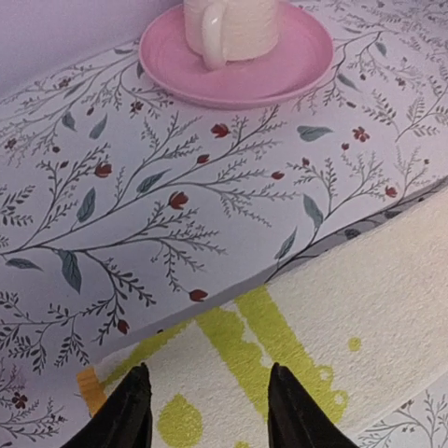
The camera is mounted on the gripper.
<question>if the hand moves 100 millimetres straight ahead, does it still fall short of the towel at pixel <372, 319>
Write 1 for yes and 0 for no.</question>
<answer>0</answer>
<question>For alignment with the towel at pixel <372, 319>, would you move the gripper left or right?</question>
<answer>Right</answer>
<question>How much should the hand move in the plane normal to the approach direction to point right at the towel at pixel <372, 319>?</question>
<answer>112 millimetres right; 58 millimetres down</answer>
